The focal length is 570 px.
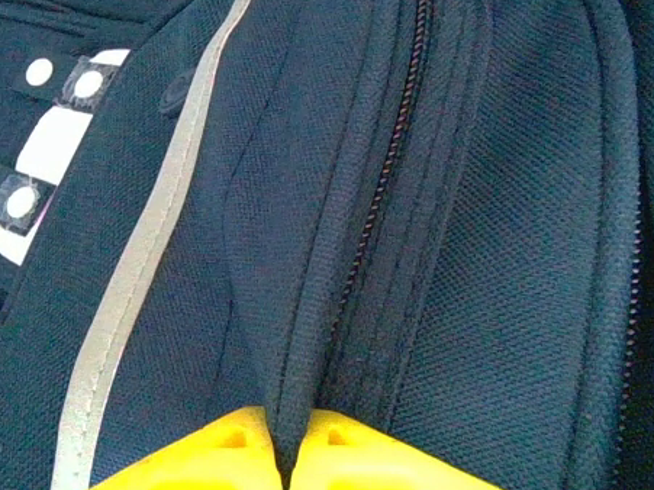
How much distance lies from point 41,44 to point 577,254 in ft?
0.969

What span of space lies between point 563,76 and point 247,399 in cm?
8.4

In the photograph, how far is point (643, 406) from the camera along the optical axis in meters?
0.093

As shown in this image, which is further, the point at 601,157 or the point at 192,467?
the point at 601,157

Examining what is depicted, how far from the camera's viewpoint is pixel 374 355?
0.306 ft

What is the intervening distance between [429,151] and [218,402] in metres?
0.061

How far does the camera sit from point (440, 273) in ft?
0.329

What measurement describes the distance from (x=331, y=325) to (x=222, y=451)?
0.078 ft

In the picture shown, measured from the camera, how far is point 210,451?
0.251ft

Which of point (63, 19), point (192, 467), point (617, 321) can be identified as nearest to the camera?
point (192, 467)

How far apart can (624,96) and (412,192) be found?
1.63 inches

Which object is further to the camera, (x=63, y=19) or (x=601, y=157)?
(x=63, y=19)

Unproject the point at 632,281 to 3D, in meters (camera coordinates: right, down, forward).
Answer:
(0.049, 0.006, 0.095)

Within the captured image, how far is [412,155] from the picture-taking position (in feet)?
0.326

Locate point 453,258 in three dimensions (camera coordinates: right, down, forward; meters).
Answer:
(0.022, 0.002, 0.101)

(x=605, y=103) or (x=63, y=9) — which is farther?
(x=63, y=9)

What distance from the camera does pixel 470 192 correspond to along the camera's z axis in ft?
0.343

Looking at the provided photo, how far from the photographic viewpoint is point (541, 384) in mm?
91

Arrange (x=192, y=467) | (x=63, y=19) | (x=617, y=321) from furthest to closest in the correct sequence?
1. (x=63, y=19)
2. (x=617, y=321)
3. (x=192, y=467)

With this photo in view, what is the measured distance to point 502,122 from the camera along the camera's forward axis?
10.8 centimetres

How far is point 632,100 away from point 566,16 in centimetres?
2.3

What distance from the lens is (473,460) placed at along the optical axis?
0.090 metres

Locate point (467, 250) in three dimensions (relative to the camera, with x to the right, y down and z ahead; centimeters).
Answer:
(2.4, 0.1, 10.1)
